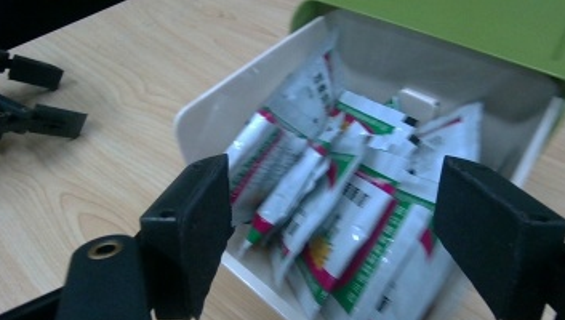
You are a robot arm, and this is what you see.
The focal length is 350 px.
1. Which is further off, pixel (109, 88) or pixel (303, 300)?
pixel (109, 88)
2. Which is further off, pixel (356, 312) or pixel (55, 240)?
pixel (55, 240)
3. Which is further off, pixel (340, 208) or pixel (136, 120)?
pixel (136, 120)
4. How far does pixel (204, 100) lie from the point of view of this shot, in cm? Number only.
17
5. Could you work out the distance between pixel (55, 240) and pixel (356, 312), in cm? Number only.
22
6. What is the direct line distance between pixel (303, 300) and pixel (340, 208), in cm? Number only.
5
7. Estimate how far pixel (204, 100) lies from pixel (109, 88) in the physical scene. Measure in cm. Number only.
24
